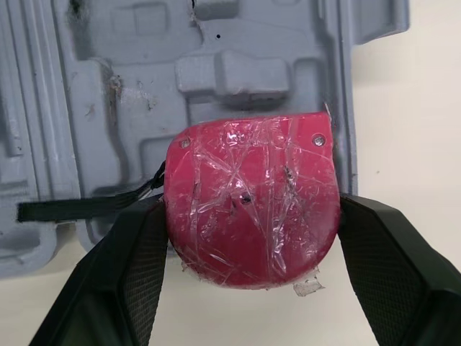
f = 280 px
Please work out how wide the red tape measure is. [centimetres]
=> 5.5 cm
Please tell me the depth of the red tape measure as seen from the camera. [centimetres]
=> 8.7 cm
